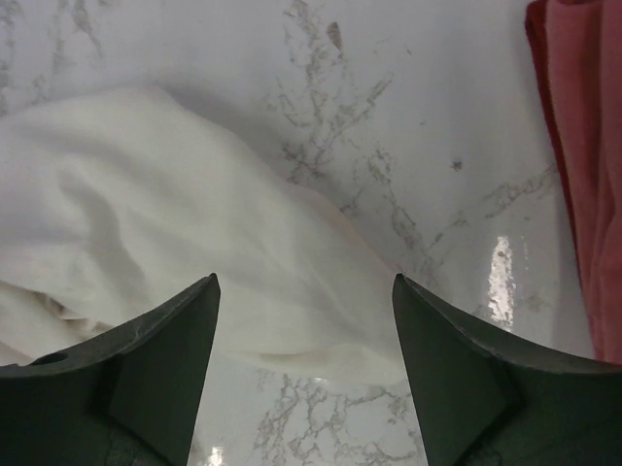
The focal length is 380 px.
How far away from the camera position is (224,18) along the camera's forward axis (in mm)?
225

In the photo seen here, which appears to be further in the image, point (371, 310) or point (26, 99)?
point (26, 99)

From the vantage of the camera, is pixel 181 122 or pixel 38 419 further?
pixel 181 122

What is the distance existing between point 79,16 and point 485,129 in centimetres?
27.9

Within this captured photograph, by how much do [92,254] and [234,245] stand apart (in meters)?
0.083

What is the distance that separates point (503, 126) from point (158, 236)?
19.0cm

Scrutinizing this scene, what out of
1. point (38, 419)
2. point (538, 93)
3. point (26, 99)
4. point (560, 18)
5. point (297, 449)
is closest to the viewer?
point (38, 419)

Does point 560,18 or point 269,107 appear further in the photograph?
point 269,107

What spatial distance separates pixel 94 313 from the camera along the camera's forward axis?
22.9 cm

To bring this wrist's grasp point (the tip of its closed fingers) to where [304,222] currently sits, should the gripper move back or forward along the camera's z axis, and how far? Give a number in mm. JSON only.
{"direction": "forward", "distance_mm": 39}

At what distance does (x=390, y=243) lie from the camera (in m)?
0.205

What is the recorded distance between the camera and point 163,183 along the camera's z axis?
0.212 metres

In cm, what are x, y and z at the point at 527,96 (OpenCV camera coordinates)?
(10.2, -6.4, 17.6)

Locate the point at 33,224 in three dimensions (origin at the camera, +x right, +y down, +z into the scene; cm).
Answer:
(-15.9, -0.5, 21.7)

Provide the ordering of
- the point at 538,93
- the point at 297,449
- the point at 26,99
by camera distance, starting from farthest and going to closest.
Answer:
the point at 26,99 → the point at 297,449 → the point at 538,93

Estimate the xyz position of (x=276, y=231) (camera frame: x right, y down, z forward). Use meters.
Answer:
(-0.016, -0.001, 0.191)

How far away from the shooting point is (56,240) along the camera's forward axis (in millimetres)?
211

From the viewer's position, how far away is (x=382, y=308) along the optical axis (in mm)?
182

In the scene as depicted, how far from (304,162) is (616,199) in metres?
0.143

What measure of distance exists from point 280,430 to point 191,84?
0.743 ft

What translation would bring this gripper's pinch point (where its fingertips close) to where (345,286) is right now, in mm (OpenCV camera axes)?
(19, 5, 36)

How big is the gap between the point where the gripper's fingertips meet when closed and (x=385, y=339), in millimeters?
60

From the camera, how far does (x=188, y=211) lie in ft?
0.682

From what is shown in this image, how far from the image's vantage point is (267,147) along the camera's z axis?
0.734 ft

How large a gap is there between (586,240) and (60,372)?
17.8 centimetres

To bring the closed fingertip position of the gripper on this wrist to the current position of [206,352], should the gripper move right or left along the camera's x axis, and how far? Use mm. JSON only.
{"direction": "left", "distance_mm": 34}

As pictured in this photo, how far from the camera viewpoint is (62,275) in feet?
0.697
